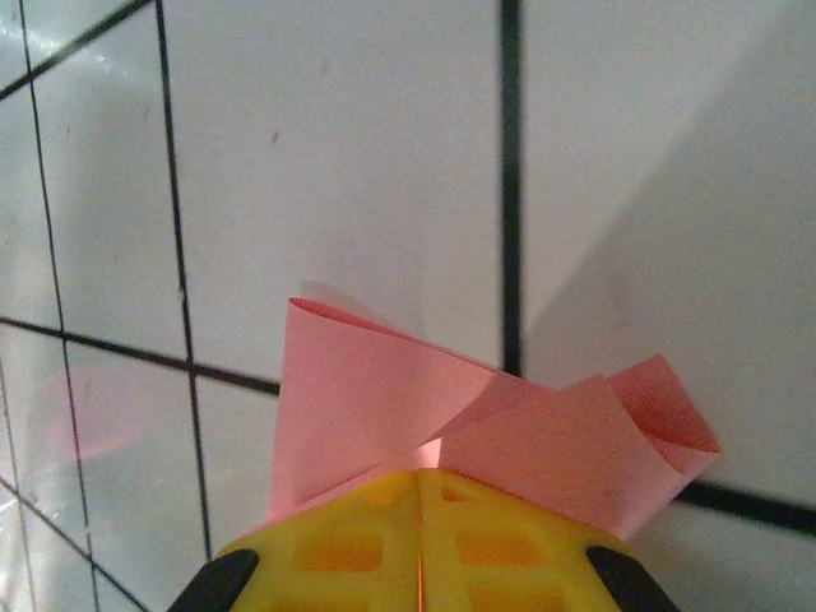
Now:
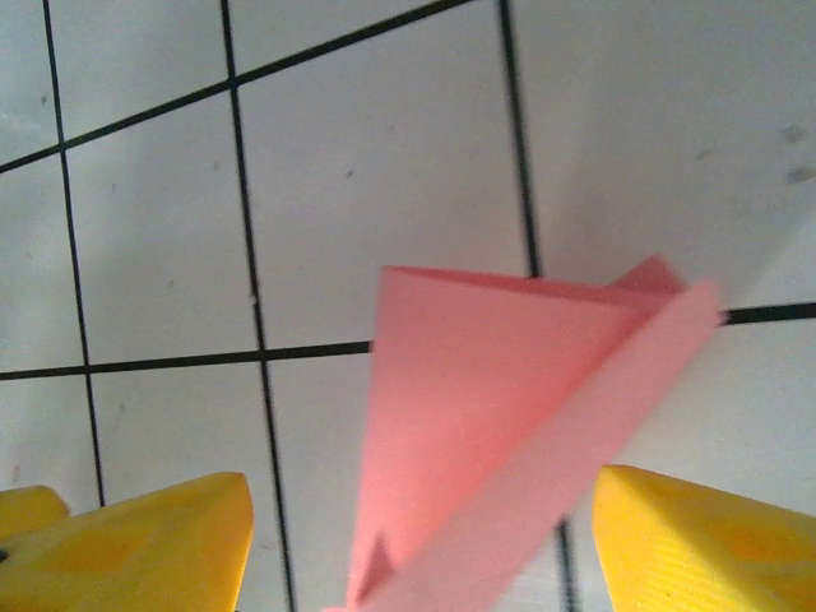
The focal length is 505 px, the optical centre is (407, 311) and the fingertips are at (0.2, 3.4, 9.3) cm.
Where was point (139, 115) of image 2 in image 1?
[86, 35]
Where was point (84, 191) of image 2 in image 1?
[49, 130]
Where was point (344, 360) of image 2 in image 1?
[257, 395]
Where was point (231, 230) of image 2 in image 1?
[161, 199]
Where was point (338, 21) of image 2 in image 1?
out of view
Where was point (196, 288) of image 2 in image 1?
[136, 269]
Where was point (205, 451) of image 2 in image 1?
[150, 457]
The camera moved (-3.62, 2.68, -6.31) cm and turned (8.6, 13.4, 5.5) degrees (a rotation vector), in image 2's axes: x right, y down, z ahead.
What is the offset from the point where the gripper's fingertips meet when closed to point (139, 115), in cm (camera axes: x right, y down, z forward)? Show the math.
Same point in image 1: (86, 35)
Lens distortion: small
Without the rotation = (86, 35) rotated by (-8.6, -13.4, -5.5) degrees = (-106, 123)
Parallax in x = -106 - 139 = -245 px
Pixels from centre = -106 - 407 = -513 px
Depth = (focal length * move right - pixels from centre * move ahead) / parallax = (505 * (-3.62) - (-513) * (-6.31)) / (-245) = (-1828.1 - 3237.03) / (-245) = -5065.13 / (-245) = 20.7 cm
Right of the camera = (x - centre x) * depth / focal length = (139 - 407) * 20.7 / 505 = -11.0 cm
Down from the camera = (y - centre y) * depth / focal length = (115 - 311) * 20.7 / 505 = -8.0 cm
From the fingertips = (right, down, depth) - fingertips = (-11.0, -8.0, 20.7) - (0.2, 3.4, 9.3) = (-11.2, -11.4, 11.4) cm
Between the fingers? no
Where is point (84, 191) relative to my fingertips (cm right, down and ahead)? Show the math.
Same point in image 1: (49, 130)
Lens distortion: small
Without the rotation = (49, 130) rotated by (-8.6, -13.4, -5.5) degrees = (-163, 228)
Parallax in x = -163 - 84 = -247 px
Pixels from centre = -163 - 407 = -570 px
Depth = (focal length * move right - pixels from centre * move ahead) / parallax = (505 * (-3.62) - (-570) * (-6.31)) / (-247) = (-1828.1 - 3596.7) / (-247) = -5424.8 / (-247) = 22.0 cm
Right of the camera = (x - centre x) * depth / focal length = (84 - 407) * 22.0 / 505 = -14.1 cm
Down from the camera = (y - centre y) * depth / focal length = (191 - 311) * 22.0 / 505 = -5.2 cm
From the fingertips = (right, down, depth) - fingertips = (-14.1, -5.2, 22.0) - (0.2, 3.4, 9.3) = (-14.3, -8.6, 12.7) cm
Between the fingers? no
